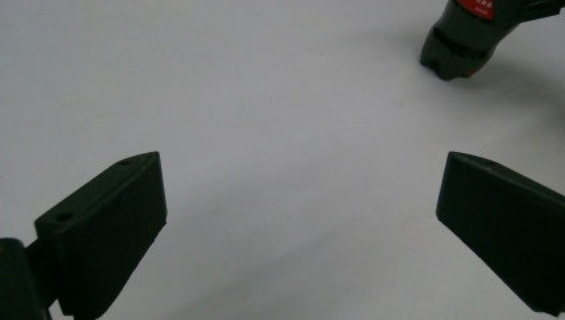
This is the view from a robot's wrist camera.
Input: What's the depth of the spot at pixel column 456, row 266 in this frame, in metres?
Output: Around 0.186 metres.
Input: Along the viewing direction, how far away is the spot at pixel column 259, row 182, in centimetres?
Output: About 19.9 centimetres.
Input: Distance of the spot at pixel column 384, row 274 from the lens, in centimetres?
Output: Roughly 17.7 centimetres.
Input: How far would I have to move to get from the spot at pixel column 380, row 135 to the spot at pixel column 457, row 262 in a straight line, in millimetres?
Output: Straight line: 107 millimetres.
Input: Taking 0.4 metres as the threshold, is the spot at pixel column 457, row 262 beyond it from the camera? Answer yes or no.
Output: No.
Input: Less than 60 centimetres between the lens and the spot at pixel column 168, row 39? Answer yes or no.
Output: Yes.
